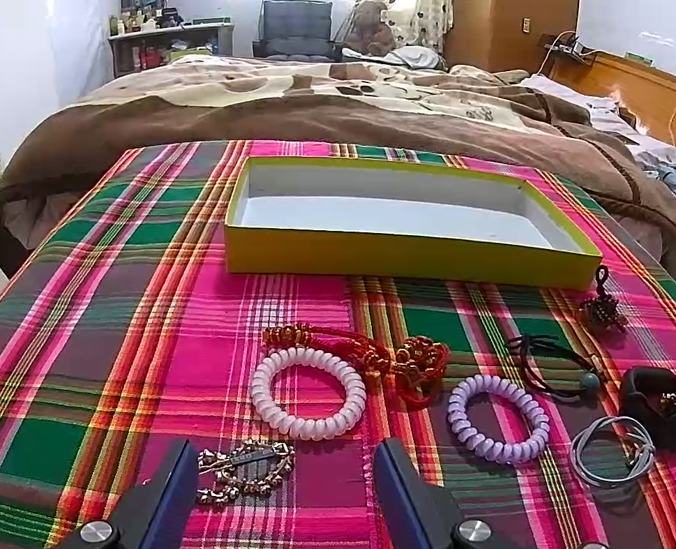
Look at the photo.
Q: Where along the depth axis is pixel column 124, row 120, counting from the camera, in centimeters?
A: 77.0 centimeters
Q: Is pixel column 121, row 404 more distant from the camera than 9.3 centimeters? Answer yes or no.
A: yes
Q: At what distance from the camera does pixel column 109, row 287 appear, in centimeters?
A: 25.1 centimeters
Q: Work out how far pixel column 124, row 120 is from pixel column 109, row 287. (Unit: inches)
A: 26.8 inches
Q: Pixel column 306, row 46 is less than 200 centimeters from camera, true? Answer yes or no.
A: no
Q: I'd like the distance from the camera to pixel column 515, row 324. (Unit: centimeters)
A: 25.8 centimeters
